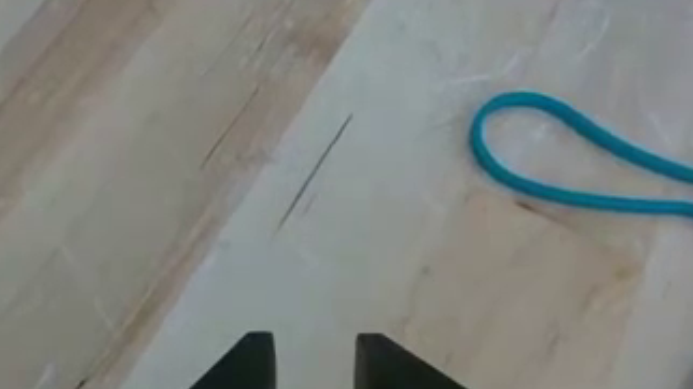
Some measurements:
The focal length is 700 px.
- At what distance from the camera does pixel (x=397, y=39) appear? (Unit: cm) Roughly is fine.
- I'd estimate 19 cm.
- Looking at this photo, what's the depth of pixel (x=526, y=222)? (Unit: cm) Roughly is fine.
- Approximately 17 cm.
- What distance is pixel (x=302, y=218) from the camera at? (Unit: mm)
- Around 162 mm.
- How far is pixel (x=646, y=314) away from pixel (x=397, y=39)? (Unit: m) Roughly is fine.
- ~0.09 m
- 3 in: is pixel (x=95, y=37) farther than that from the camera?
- yes
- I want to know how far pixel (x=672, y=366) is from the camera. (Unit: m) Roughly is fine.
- Pixel (x=672, y=366) sits about 0.16 m away.
